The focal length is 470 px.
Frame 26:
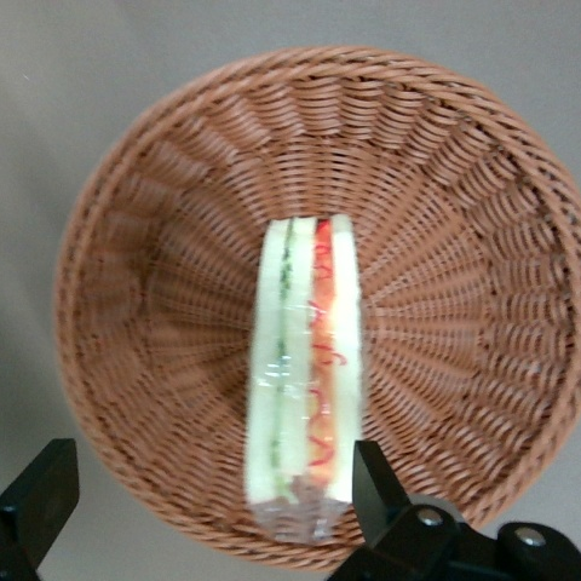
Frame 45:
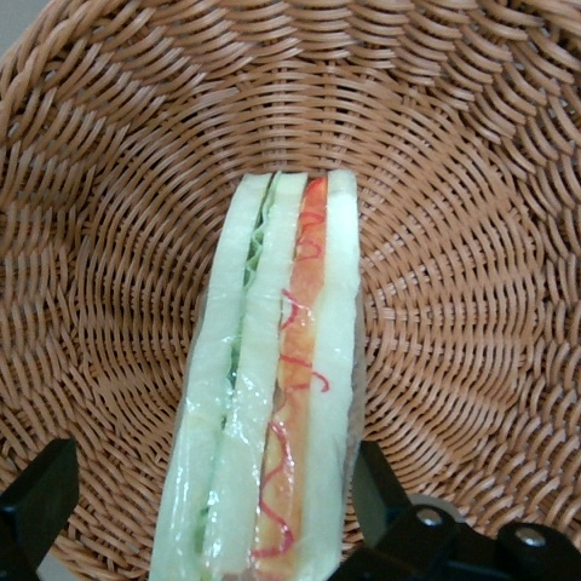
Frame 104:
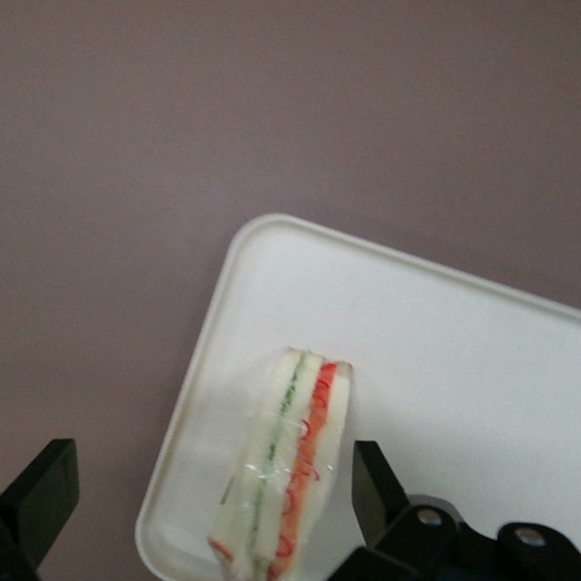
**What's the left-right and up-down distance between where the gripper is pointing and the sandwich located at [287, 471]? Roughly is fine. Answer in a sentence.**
You'd go 3 centimetres right and 6 centimetres down.

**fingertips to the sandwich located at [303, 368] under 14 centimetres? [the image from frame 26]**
Yep

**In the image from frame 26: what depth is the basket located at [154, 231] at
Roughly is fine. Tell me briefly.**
28 centimetres, roughly.

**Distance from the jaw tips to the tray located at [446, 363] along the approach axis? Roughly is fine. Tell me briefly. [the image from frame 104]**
About 15 centimetres.

